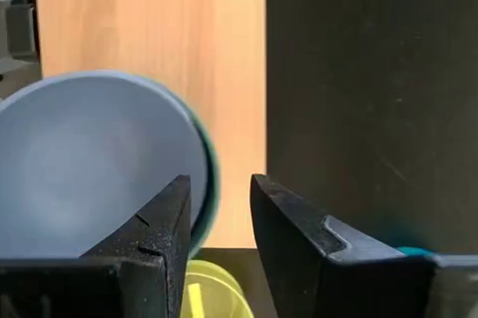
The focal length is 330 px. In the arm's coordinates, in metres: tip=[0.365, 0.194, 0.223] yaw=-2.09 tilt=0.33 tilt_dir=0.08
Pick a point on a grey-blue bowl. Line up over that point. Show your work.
Grey-blue bowl: pixel (73, 162)
Spot straight below the gripper: (250, 143)
Offset right in the image ~ -0.108 m
Offset up in the image ~ -0.005 m
Image right, in the arm's axes = (cos(yaw), sin(yaw)) = (cos(-2.09), sin(-2.09)) = (-0.496, -0.868)
Image up, in the arm's axes = (-sin(yaw), cos(yaw)) = (0.868, -0.496)
Move = offset right * image right + offset up * image up = -0.108 * (-0.496, -0.868) + (-0.005) * (0.868, -0.496) = (0.049, 0.096) m
Goal = tip + move = (0.365, 0.194) + (0.049, 0.096) = (0.414, 0.290) m
Length of the move = sqrt(0.049**2 + 0.096**2) = 0.108 m
Lined up already (within 0.02 m)? 0.108 >= 0.02, so no
